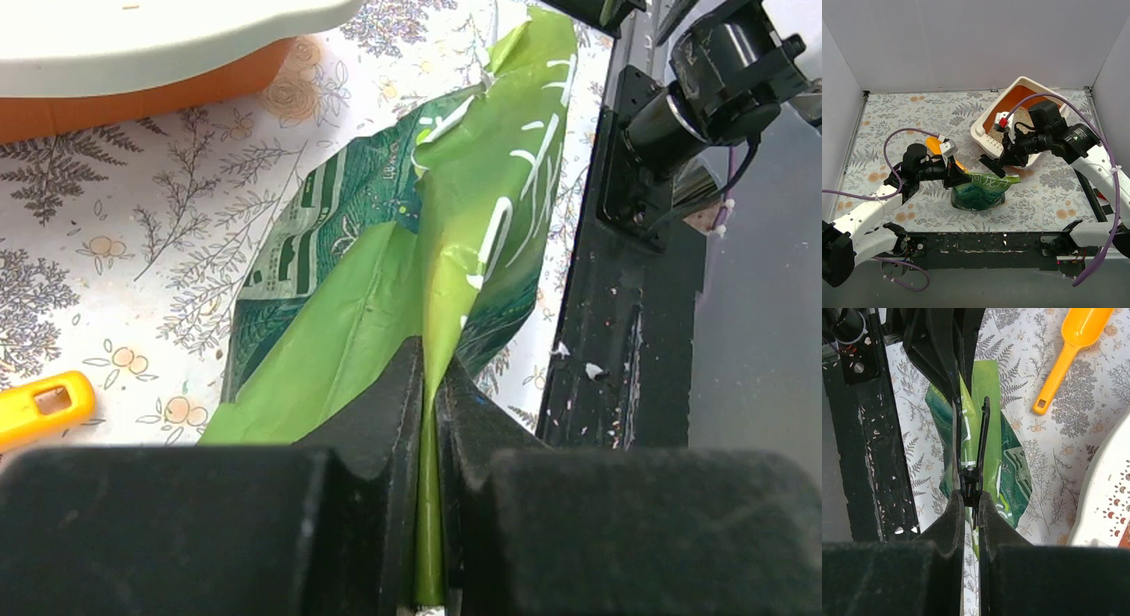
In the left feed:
| end effector to the glossy crinkled green bag at [459, 226] axial (inches) | 0.6 |
| side shift to align with the glossy crinkled green bag at [459, 226] (inches) | right 0.3 |
